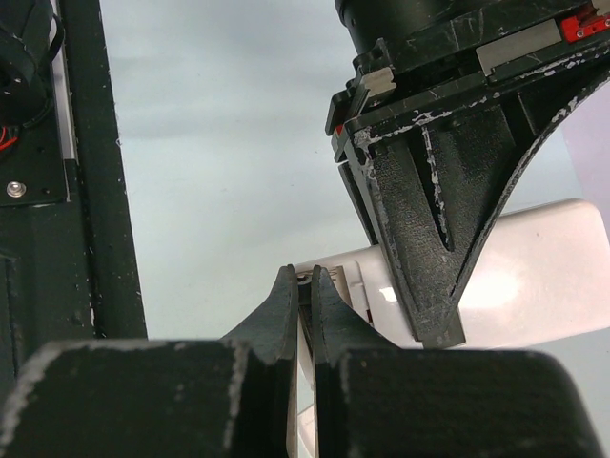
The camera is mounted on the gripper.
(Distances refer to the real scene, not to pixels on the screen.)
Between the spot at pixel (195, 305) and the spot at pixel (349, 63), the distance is 369 mm.
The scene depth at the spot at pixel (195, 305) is 368 mm.
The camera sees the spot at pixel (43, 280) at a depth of 324 mm.
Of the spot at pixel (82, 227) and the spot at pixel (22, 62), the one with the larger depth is the spot at pixel (82, 227).
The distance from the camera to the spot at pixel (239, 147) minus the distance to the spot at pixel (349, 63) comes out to -82 mm.
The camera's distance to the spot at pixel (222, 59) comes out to 437 mm.
